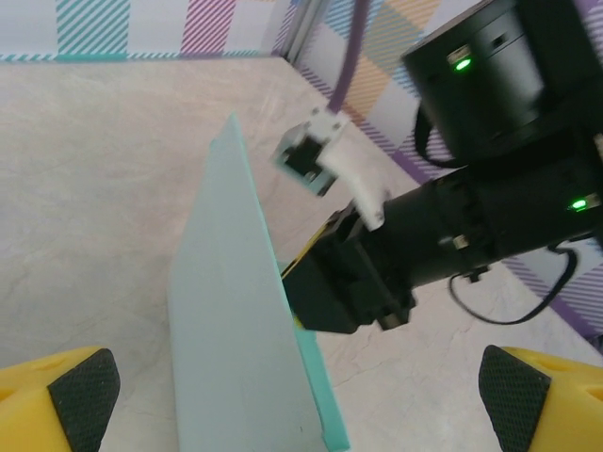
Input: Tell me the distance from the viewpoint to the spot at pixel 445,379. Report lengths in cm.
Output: 36.9 cm.
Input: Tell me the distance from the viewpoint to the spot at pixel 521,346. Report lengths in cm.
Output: 45.3 cm.
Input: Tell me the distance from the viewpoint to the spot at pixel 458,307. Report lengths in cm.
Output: 45.0 cm.
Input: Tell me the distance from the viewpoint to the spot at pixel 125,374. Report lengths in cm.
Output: 25.5 cm.
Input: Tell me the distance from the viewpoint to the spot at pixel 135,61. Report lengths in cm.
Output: 49.3 cm.
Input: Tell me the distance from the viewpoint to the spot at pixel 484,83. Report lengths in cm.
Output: 15.6 cm.
